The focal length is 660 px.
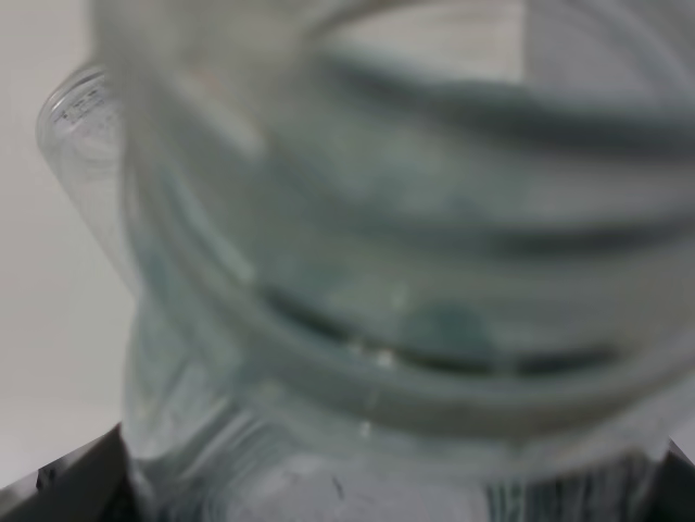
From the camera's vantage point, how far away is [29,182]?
21.0 cm

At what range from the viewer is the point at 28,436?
0.372 metres

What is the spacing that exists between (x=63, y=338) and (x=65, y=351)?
0.57 inches

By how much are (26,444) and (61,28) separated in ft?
0.934

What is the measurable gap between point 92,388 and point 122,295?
0.314 feet

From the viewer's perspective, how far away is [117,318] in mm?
324

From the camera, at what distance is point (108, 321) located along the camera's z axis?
320mm

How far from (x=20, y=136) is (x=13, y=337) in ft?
0.386

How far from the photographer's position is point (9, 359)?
0.949 feet

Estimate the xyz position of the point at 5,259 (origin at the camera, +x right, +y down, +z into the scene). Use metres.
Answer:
(-0.120, -0.001, 0.233)

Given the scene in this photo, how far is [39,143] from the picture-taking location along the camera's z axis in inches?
7.84

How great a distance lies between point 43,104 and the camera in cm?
18.8

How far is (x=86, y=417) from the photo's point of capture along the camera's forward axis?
0.401m

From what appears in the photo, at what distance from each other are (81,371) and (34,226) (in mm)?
141

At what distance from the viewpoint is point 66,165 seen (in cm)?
21.6

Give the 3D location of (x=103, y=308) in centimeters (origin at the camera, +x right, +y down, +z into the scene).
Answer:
(-11.3, 2.1, 30.7)

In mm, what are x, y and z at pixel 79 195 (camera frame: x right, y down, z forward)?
(-94, -23, 232)

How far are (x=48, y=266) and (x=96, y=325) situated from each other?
6.9cm
